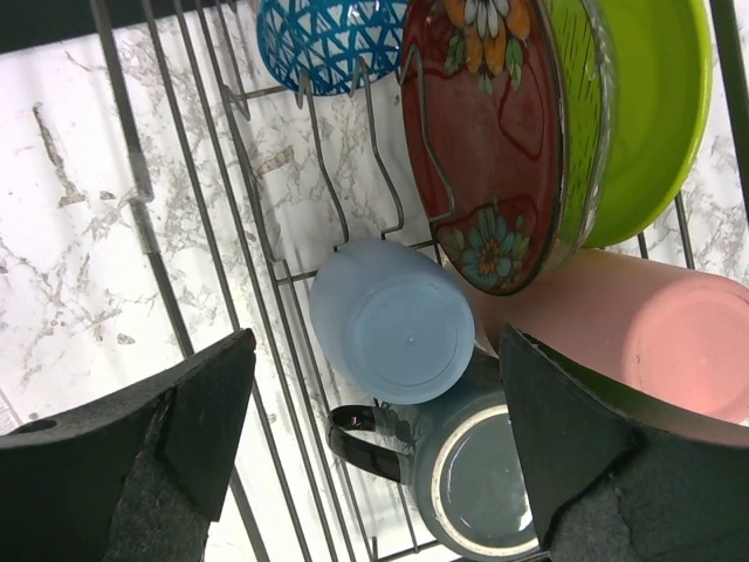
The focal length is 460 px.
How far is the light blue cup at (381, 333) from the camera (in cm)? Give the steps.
Real size ≈ 5.7 cm
Edges: (348, 378), (435, 263)
Size in the image = √((435 - 348)² + (378 - 263)²) = 144 px
Depth = focal length · real size / size in the image = 460 · 5.7 / 144 = 18.2 cm
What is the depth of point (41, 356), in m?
0.283
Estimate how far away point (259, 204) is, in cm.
28.9
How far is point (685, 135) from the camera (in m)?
0.171
